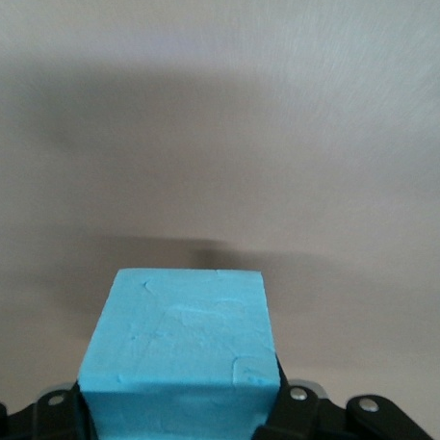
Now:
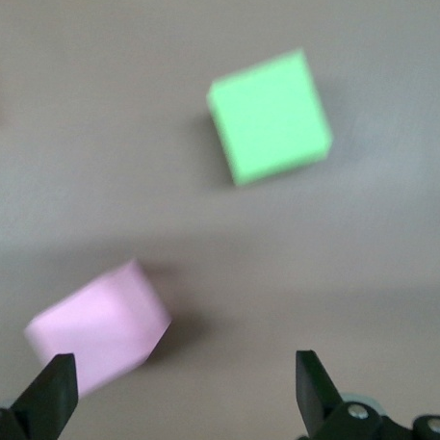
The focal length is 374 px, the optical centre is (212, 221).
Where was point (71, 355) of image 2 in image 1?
on the gripper
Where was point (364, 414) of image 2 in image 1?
on the gripper
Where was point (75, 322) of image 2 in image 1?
out of view
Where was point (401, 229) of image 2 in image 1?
[243, 87]
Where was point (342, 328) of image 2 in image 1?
[127, 212]
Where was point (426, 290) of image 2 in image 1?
[253, 187]
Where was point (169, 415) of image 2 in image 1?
out of view
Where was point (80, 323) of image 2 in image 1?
out of view
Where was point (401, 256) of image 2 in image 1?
[232, 129]
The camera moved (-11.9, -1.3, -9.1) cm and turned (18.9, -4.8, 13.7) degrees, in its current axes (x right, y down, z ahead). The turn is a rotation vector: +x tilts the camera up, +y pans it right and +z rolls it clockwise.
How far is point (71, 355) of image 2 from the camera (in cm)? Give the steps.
Match in image 1: it moves with the camera, so can't triangulate
Depth ≈ 14.6 cm
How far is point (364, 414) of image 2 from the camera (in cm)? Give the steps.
Match in image 1: it moves with the camera, so can't triangulate
Depth ≈ 10.2 cm
